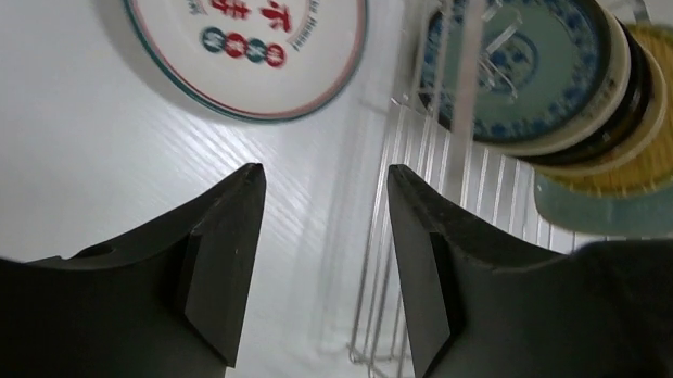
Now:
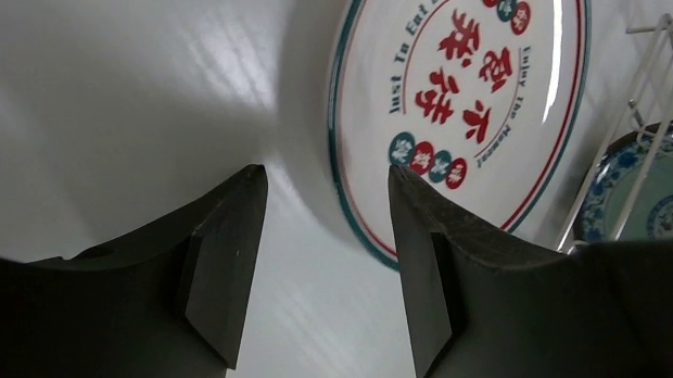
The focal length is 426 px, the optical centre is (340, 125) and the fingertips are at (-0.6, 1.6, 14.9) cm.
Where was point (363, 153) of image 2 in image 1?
[174, 41]
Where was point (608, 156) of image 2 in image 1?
[429, 32]
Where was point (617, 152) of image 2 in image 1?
[432, 26]
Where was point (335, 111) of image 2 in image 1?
[135, 14]
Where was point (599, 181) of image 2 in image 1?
[428, 51]
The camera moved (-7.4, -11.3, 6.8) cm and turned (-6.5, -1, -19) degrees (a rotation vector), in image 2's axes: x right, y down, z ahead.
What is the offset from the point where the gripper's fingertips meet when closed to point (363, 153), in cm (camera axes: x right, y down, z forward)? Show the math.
Match in image 1: (174, 41)
Lens distortion: small
Corrected for the turn = (174, 41) rotated by (6.5, 1, 19) degrees = (222, -60)
Shift in y = -60 - 153 = -213 px
Pixels from centre = -60 - 125 = -185 px
Depth = (focal length * move down - pixels from centre * move ahead) / shift = (426 * (-11.3) - (-185) * 6.8) / (-213) = (-4813.8 - (-1258)) / (-213) = -3555.8 / (-213) = 16.7 cm
Right of the camera = (x - centre x) * depth / focal length = (363 - 340) * 16.7 / 426 = 0.9 cm
Down from the camera = (y - centre y) * depth / focal length = (153 - 125) * 16.7 / 426 = 1.1 cm
From the fingertips = (right, down, depth) - fingertips = (0.9, 1.1, 16.7) - (-0.6, 1.6, 14.9) = (1.5, -0.5, 1.8) cm
Between the fingers? maybe
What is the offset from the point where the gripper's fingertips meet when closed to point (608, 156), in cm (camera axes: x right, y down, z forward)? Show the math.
Match in image 1: (429, 32)
Lens distortion: small
Corrected for the turn = (429, 32) rotated by (6.5, 1, 19) degrees = (474, 17)
Shift in y = 17 - 156 = -139 px
Pixels from centre = 17 - 125 = -108 px
Depth = (focal length * move down - pixels from centre * move ahead) / shift = (426 * (-11.3) - (-108) * 6.8) / (-139) = (-4813.8 - (-734.4)) / (-139) = -4079.4 / (-139) = 29.3 cm
Right of the camera: about 18.6 cm
Down from the camera: about 2.2 cm
From the fingertips = (right, down, depth) - fingertips = (18.6, 2.2, 29.3) - (-0.6, 1.6, 14.9) = (19.2, 0.6, 14.4) cm
Between the fingers? no
